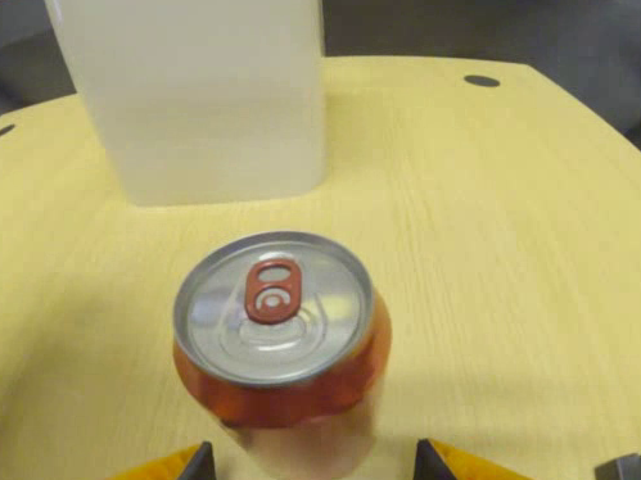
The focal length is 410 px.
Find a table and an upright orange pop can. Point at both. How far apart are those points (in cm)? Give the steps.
Table: pixel (579, 288), depth ≈ 23.1 cm
Upright orange pop can: pixel (283, 352), depth ≈ 10.2 cm
Gap in the image plane ≈ 18.5 cm
Depth gap = 23.1 - 10.2 = 12.9 cm
Distance = √(gap in the image plane² + depth gap²) = √(18.5² + 12.9²) = 22.6 cm
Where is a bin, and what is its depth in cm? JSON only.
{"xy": [189, 31], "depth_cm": 21.1}
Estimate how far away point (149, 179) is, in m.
0.312
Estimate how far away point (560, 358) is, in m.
0.198
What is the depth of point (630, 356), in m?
0.189
